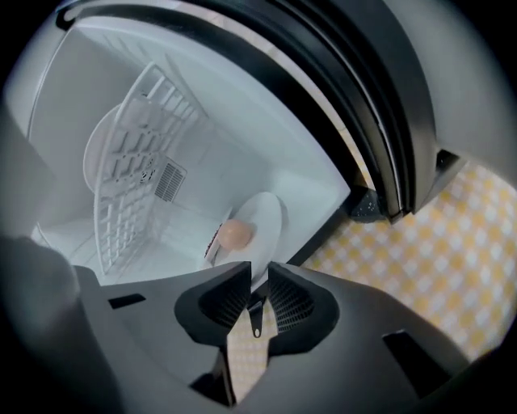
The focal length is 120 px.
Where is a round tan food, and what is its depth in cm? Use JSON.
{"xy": [238, 234], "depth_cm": 15.0}
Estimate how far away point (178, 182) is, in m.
0.24
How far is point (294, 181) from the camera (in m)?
0.17
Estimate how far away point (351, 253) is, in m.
0.11
